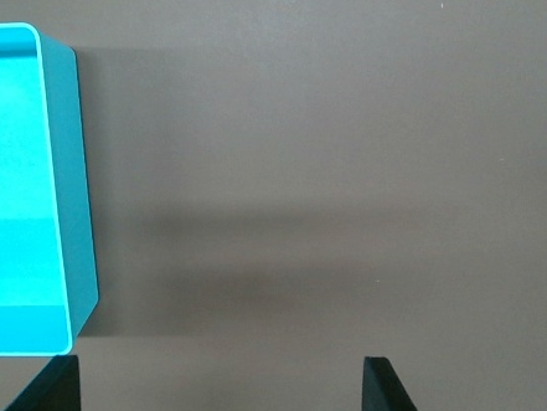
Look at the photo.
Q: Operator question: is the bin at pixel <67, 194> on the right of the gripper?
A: No.
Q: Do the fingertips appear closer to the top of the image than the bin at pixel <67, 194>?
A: No.
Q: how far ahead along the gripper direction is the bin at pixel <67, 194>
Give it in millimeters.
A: Roughly 328 mm.
